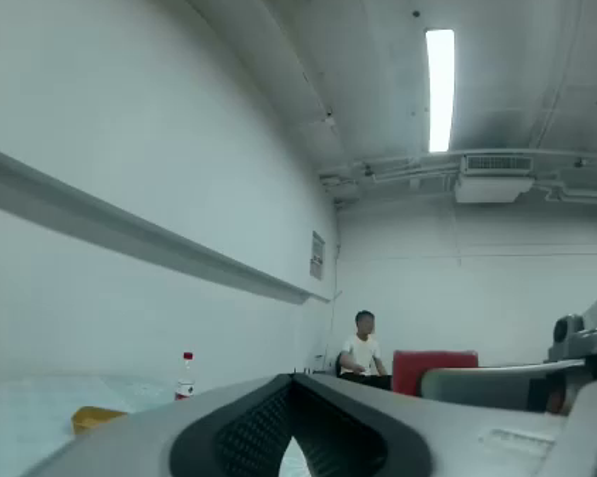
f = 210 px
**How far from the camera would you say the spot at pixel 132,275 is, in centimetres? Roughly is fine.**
89 cm

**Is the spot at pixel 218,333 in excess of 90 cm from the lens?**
Yes

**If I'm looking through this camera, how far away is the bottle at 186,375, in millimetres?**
555 mm

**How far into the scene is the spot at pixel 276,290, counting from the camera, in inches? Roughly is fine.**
80 in

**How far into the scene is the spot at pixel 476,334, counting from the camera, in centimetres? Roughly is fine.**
206 cm

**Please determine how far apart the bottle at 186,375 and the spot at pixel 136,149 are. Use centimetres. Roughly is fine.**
101 cm

